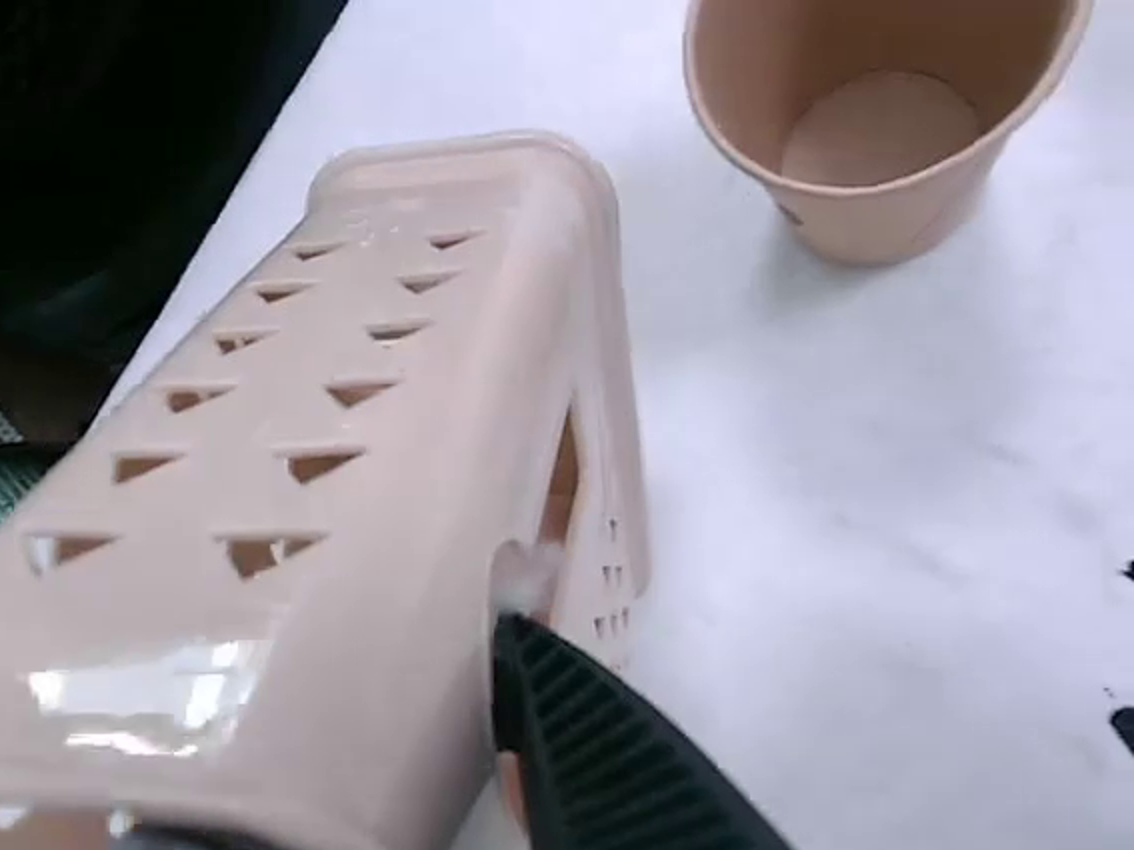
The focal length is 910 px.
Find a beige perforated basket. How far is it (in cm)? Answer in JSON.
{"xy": [225, 625], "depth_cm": 9.7}
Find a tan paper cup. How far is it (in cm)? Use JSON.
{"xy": [875, 111], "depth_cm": 23.0}
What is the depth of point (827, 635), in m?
0.237
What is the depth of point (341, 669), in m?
0.098
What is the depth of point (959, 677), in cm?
22.7
